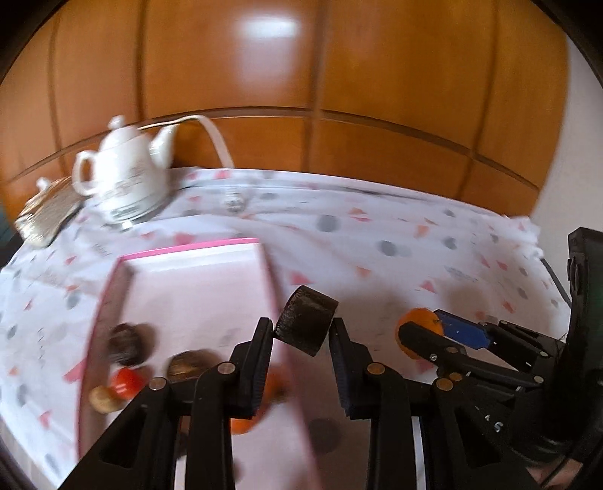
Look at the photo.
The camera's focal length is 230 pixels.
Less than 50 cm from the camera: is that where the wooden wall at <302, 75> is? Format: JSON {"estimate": true}
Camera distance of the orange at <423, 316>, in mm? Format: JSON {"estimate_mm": 156}
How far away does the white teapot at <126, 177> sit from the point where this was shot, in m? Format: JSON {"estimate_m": 0.278}
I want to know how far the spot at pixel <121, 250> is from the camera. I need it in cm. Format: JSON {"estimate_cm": 27.0}
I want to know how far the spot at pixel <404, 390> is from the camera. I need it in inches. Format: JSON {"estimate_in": 2.4}
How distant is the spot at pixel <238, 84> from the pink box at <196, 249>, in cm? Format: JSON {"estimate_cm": 33.2}
